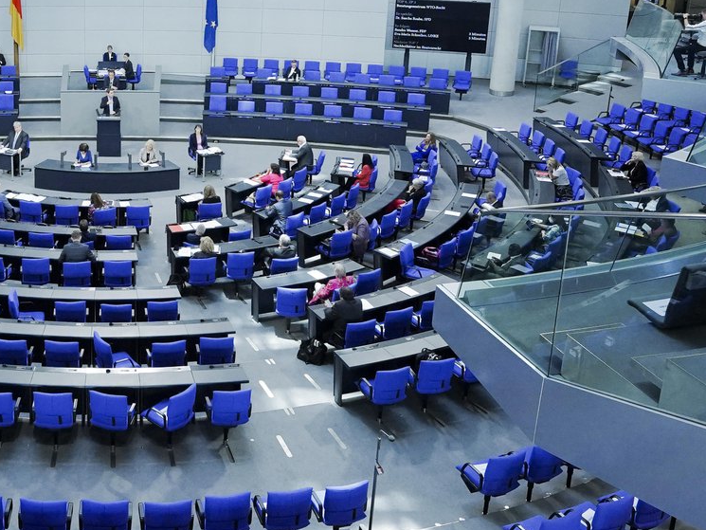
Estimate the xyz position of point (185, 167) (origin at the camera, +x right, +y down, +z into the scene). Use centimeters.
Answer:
(-346, -201, 2009)

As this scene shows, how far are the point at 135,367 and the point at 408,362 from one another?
3129mm

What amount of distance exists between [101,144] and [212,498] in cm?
1277

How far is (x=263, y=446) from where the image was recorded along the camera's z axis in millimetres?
10791

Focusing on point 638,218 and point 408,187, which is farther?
point 408,187

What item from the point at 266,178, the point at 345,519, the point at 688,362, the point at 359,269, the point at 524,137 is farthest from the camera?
the point at 524,137

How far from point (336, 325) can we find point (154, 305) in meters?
2.32

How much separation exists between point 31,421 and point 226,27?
1761cm

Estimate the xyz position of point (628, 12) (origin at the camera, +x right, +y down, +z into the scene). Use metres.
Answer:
(7.15, -6.85, 28.56)

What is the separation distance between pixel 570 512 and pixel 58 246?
8.79 metres

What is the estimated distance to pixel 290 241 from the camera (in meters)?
15.0

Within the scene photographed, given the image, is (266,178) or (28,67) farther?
(28,67)

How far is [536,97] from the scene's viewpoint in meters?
26.8

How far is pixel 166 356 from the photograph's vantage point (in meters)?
11.3

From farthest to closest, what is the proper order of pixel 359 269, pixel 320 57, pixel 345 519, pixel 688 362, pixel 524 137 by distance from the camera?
pixel 320 57, pixel 524 137, pixel 359 269, pixel 345 519, pixel 688 362

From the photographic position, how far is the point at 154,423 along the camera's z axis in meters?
10.1

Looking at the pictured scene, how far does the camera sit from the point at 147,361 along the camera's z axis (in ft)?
37.4

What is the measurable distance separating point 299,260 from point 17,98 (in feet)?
34.7

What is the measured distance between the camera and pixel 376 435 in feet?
36.9

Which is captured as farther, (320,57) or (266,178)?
(320,57)

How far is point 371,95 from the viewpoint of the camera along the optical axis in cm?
2437

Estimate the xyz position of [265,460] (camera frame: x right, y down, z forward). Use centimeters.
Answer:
(-95, 205, 1054)

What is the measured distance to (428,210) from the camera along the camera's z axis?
19.0m
